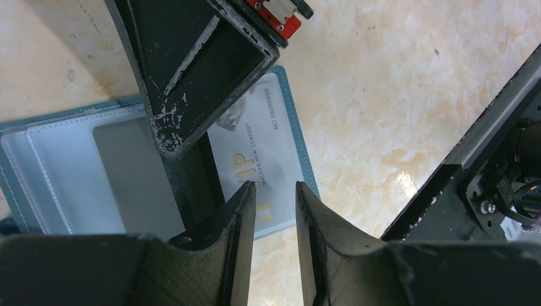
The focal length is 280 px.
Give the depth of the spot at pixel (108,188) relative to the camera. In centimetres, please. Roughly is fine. 14 centimetres
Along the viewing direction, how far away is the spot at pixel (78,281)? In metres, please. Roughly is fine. 0.03 metres
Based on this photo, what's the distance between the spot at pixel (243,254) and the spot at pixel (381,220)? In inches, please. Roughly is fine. 7 inches
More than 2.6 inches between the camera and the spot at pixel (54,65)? yes
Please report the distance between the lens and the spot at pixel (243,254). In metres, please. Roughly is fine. 0.09 metres
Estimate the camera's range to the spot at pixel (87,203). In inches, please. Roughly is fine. 5 inches
